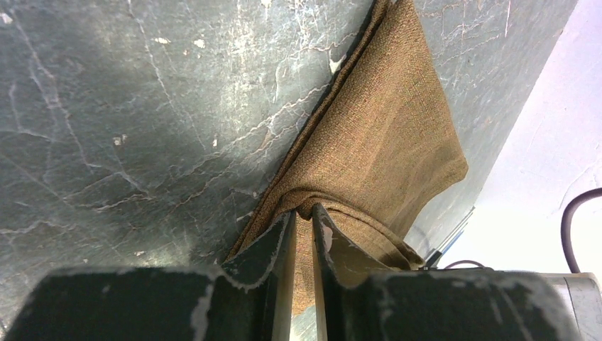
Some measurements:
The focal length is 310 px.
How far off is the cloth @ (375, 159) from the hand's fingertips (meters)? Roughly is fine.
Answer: ~0.07 metres
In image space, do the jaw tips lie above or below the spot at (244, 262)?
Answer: above
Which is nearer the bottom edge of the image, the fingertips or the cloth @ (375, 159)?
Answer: the fingertips
